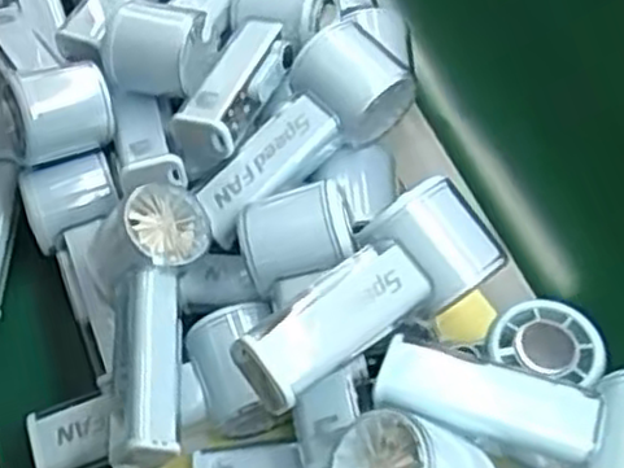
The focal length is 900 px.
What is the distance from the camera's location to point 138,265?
490mm

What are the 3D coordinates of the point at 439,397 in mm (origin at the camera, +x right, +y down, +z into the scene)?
(60, 79, 457)

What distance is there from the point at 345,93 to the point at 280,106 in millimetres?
40

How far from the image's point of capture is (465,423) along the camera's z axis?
45.2 cm

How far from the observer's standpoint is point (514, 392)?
46.0 cm

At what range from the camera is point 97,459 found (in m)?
0.494

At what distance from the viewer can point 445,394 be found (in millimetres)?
458

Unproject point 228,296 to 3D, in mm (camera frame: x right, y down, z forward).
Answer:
(-50, 36, 524)

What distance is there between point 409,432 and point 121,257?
0.190 metres

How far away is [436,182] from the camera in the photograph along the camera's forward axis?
0.479 metres

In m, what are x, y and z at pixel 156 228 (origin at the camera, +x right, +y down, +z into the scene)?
(-0.089, -0.003, 0.504)

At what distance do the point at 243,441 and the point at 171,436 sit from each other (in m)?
0.056

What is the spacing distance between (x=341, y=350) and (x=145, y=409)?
4.10 inches

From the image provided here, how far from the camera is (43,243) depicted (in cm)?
55.0

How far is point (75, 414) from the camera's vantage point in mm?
503

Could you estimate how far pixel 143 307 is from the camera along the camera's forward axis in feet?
1.596
